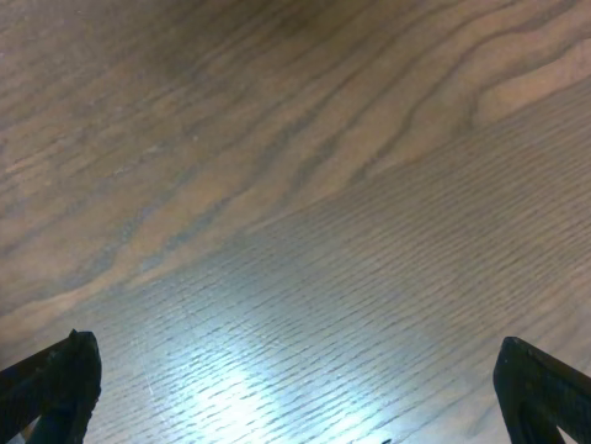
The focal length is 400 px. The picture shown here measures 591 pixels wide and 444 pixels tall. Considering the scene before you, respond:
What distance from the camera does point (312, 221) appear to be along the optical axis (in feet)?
0.760

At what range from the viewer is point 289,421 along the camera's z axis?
24.6 cm

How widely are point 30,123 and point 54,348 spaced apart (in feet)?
0.606

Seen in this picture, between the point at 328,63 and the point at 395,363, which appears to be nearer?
the point at 328,63

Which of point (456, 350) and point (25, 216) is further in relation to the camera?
point (456, 350)

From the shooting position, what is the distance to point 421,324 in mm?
243

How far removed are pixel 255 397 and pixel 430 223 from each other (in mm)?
148

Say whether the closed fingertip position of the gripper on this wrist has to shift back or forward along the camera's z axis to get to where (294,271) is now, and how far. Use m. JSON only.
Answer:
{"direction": "forward", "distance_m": 0.140}

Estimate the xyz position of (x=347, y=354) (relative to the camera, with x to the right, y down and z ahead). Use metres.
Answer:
(0.032, 0.080, 0.243)

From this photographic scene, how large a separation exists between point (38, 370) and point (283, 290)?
16.8 centimetres

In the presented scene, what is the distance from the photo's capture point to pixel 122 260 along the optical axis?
22.8 cm

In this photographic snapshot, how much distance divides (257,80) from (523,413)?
19.4 cm

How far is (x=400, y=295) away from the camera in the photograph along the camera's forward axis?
0.240 m

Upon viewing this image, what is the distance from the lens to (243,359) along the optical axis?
23.9cm

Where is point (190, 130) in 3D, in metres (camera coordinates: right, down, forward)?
(-0.058, -0.051, 0.222)

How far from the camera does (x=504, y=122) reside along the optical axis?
231mm

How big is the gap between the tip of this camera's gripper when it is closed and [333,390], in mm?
167

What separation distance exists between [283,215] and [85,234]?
113mm

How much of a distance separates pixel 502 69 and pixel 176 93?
185 mm

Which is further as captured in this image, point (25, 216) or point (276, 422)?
point (276, 422)

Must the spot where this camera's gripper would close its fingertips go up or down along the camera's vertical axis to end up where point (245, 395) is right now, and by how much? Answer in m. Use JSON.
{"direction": "down", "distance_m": 0.070}

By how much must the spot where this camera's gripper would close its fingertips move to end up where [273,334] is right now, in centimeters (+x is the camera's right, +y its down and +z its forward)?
(-1.3, 3.3, 14.4)

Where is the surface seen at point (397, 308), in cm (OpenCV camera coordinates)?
(6.1, 5.2, 24.1)

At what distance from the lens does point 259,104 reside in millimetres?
222

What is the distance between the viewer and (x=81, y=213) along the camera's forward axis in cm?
22.4
